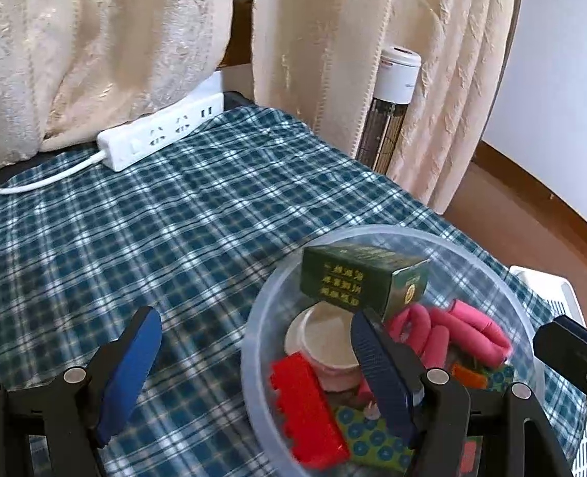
In this picture, how far from the camera is the red toothed block @ (x=304, y=418)?
14.0 centimeters
Nearer to camera: the white power strip @ (x=160, y=133), or the green box @ (x=356, y=276)?
The green box
nearer the camera? point (x=57, y=123) or the small white cup @ (x=325, y=337)
The small white cup @ (x=325, y=337)
Does point (x=189, y=68) lie farther from the camera than point (x=358, y=70)? Reply YES or NO.
NO
Does point (x=240, y=458) fall at a range of less than 30 centimeters from the camera? Reply YES or NO.
YES
What's the camera depth reading for point (x=123, y=266)?
23.3 centimeters
Say the depth of point (x=269, y=70).
48.7 centimeters
